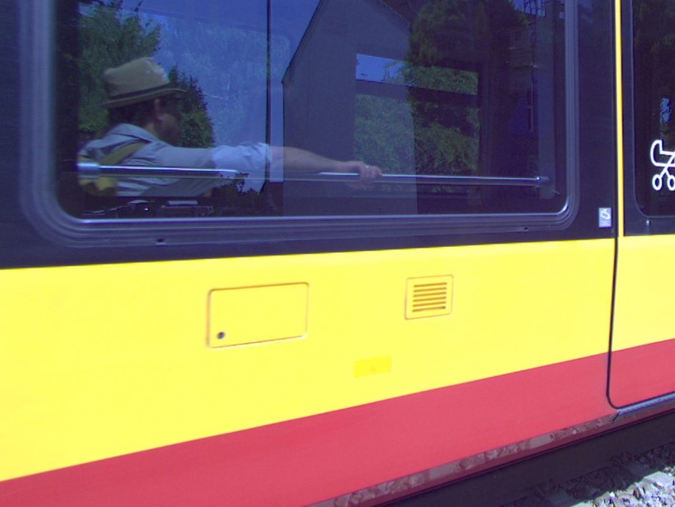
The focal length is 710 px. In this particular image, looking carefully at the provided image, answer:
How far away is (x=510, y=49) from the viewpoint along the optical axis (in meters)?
2.82

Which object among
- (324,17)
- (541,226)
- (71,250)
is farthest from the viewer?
(324,17)

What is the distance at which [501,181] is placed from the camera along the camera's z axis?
2812 millimetres

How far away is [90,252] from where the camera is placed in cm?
197

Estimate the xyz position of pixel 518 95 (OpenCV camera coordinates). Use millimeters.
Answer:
(743, -623, 2810)

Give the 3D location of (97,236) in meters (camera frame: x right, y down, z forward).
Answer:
(-0.61, -0.05, 1.99)

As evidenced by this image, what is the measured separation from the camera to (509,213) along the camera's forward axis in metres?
2.71

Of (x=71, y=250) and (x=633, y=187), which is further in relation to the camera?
(x=633, y=187)

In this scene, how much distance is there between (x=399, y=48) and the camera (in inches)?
171

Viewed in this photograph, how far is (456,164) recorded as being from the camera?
371 cm

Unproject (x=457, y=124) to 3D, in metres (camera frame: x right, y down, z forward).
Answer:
(0.63, -0.65, 3.67)

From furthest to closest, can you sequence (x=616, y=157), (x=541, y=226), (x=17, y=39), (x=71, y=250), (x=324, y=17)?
(x=324, y=17) → (x=616, y=157) → (x=541, y=226) → (x=17, y=39) → (x=71, y=250)

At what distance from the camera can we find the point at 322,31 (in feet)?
16.3

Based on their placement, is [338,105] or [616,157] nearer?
[338,105]

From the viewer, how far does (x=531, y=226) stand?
276 cm

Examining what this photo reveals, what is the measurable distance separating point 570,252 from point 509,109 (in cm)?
64

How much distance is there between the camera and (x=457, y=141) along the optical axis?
145 inches

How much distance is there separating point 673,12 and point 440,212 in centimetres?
175

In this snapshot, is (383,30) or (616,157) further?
(383,30)

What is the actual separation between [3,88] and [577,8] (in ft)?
7.04

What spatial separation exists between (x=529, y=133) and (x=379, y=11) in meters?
1.88

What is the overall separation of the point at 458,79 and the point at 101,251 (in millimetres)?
2241

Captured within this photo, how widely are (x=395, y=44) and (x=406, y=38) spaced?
22 cm
